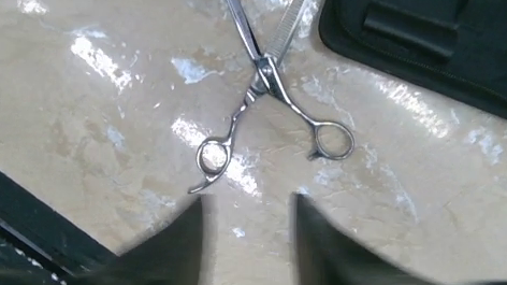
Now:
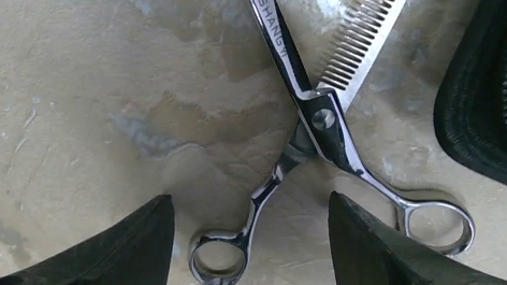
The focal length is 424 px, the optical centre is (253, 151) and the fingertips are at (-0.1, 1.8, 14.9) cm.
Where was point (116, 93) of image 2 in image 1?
[176, 46]
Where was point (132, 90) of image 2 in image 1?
[183, 45]
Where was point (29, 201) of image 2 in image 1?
[128, 111]
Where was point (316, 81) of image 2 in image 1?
[263, 49]
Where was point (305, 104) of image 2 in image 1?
[258, 62]
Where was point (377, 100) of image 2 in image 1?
[304, 43]
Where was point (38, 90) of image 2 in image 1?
[139, 47]
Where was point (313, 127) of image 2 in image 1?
[263, 73]
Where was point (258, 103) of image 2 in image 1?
[242, 53]
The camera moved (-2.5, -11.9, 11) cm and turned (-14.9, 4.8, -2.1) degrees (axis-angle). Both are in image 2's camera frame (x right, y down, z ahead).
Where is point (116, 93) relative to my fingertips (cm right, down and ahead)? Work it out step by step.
Same point in image 1: (176, 46)
Lens distortion: small
With the camera's turn undone = (176, 46) rotated by (14.9, -4.8, 2.1) degrees = (134, -90)
Disparity in y = -90 - 93 = -183 px
Pixels from centre = -90 - 151 = -241 px
Depth = (focal length · move down - pixels from centre · move ahead) / disparity = (424 · (-11.9) - (-241) · 11) / (-183) = (-5045.6 - (-2651)) / (-183) = -2394.6 / (-183) = 13.1 cm
Right of the camera = (x - centre x) · depth / focal length = (116 - 253) · 13.1 / 424 = -4.2 cm
Down from the camera = (y - centre y) · depth / focal length = (93 - 151) · 13.1 / 424 = -1.8 cm
From the fingertips = (right, down, depth) - fingertips = (-4.2, -1.8, 13.1) - (-0.1, 1.8, 14.9) = (-4.1, -3.6, -1.8) cm
Would the fingertips close on that exact spot? no
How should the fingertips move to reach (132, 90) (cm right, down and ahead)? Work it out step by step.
Same point in image 1: (183, 45)
Lens distortion: small
With the camera's turn undone = (183, 45) rotated by (14.9, -4.8, 2.1) degrees = (142, -91)
Disparity in y = -91 - 90 = -181 px
Pixels from centre = -91 - 151 = -242 px
Depth = (focal length · move down - pixels from centre · move ahead) / disparity = (424 · (-11.9) - (-242) · 11) / (-181) = (-5045.6 - (-2662)) / (-181) = -2383.6 / (-181) = 13.2 cm
Right of the camera = (x - centre x) · depth / focal length = (132 - 253) · 13.2 / 424 = -3.8 cm
Down from the camera = (y - centre y) · depth / focal length = (90 - 151) · 13.2 / 424 = -1.9 cm
From the fingertips = (right, down, depth) - fingertips = (-3.8, -1.9, 13.2) - (-0.1, 1.8, 14.9) = (-3.7, -3.7, -1.7) cm
Would the fingertips close on that exact spot? no
